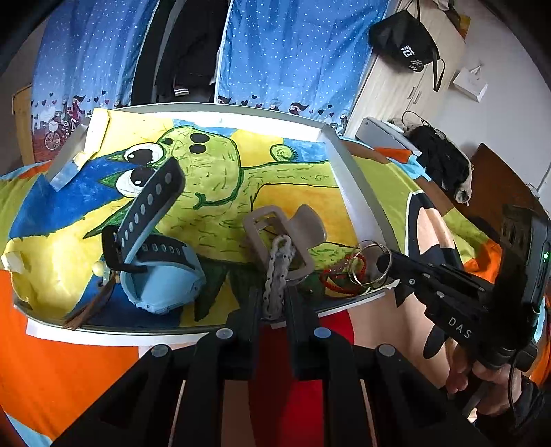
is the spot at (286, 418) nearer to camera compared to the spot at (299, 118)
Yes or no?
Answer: yes
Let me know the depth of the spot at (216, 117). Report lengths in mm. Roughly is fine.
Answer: 240 mm
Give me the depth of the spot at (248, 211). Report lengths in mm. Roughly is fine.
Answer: 197 mm
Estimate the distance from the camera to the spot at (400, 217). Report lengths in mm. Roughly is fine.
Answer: 299 mm
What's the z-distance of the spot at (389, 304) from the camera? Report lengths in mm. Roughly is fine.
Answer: 221 mm
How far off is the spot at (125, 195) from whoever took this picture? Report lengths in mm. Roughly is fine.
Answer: 166 mm
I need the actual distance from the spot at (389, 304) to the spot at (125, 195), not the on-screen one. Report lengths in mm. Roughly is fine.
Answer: 313 mm
